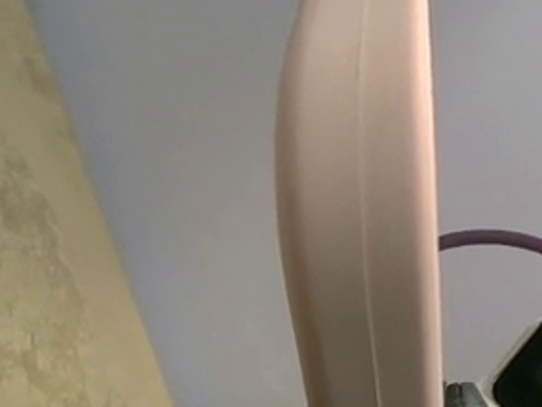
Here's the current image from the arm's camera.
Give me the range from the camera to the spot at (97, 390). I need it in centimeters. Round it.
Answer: About 68 centimeters
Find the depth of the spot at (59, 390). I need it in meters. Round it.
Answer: About 0.63 meters
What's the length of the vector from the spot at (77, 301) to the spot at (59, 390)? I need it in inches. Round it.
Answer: About 4 inches
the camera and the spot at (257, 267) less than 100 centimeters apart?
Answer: Yes
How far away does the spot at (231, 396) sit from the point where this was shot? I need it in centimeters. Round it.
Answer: About 82 centimeters
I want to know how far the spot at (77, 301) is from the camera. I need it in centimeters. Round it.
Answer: About 71 centimeters
